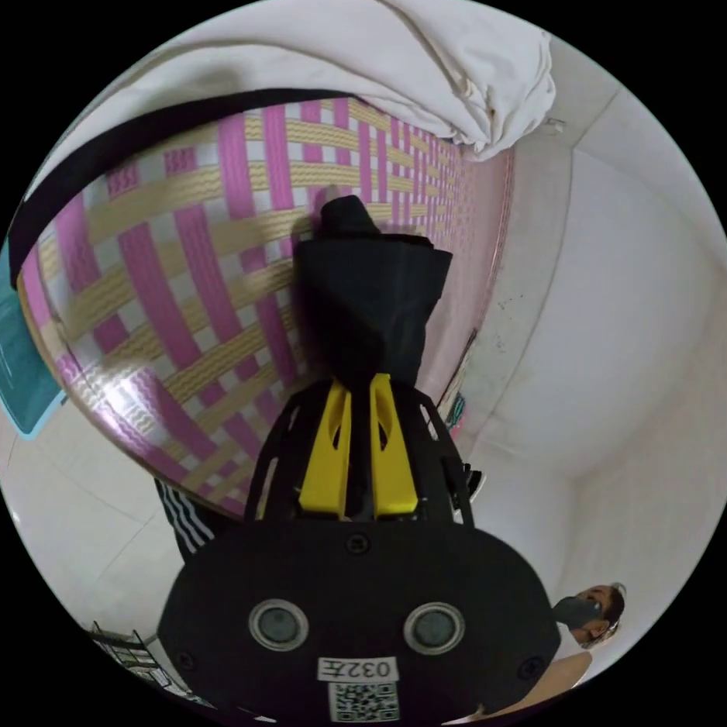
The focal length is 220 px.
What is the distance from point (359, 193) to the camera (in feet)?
0.55

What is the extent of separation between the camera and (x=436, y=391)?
1147 mm

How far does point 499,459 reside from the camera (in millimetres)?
2643

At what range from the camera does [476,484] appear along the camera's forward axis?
1330mm
